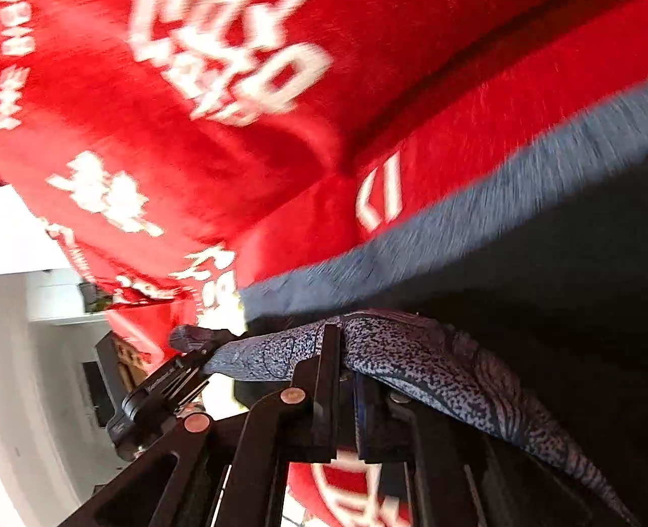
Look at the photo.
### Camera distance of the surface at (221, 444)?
2.8 inches

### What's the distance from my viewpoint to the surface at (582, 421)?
3.4 inches

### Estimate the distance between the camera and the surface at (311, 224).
13.1 inches

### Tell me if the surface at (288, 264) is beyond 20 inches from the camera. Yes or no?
No

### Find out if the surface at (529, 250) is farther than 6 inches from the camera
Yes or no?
No

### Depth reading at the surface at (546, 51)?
3.9 inches

